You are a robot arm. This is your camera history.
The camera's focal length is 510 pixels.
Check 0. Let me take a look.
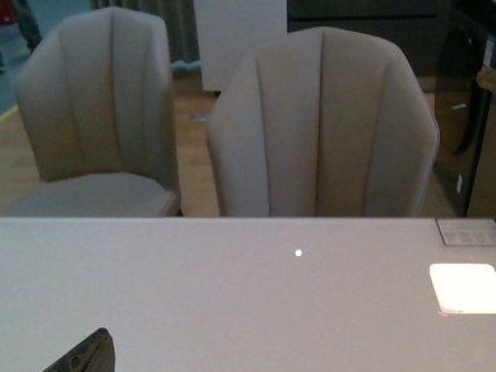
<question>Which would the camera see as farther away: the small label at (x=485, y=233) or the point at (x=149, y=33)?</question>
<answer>The point at (x=149, y=33)</answer>
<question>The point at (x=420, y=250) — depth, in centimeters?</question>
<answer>About 74.2cm</answer>
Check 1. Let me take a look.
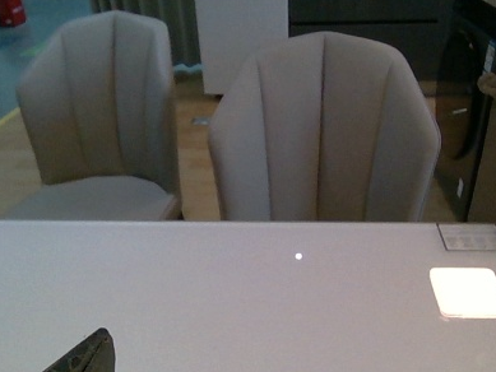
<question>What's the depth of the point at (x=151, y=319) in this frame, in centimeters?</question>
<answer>About 63.8cm</answer>
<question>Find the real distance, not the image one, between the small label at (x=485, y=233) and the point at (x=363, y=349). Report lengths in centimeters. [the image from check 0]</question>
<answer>About 33.6cm</answer>
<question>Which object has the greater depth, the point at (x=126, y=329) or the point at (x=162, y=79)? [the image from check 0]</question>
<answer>The point at (x=162, y=79)</answer>
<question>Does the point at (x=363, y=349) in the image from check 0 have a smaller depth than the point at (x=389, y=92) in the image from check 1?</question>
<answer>Yes</answer>
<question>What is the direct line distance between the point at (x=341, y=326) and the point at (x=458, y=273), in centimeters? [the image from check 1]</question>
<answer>About 20.9cm</answer>
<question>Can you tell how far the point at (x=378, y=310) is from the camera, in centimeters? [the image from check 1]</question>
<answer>About 63.2cm</answer>
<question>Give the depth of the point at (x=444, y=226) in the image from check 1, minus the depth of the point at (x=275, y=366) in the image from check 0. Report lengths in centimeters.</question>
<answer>27.9cm</answer>
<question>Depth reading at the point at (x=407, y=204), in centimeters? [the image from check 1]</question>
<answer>About 94.2cm</answer>
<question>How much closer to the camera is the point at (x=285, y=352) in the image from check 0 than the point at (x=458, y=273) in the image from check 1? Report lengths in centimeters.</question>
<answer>12.6cm</answer>
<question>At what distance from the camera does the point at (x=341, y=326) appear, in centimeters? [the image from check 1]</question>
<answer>About 60.7cm</answer>
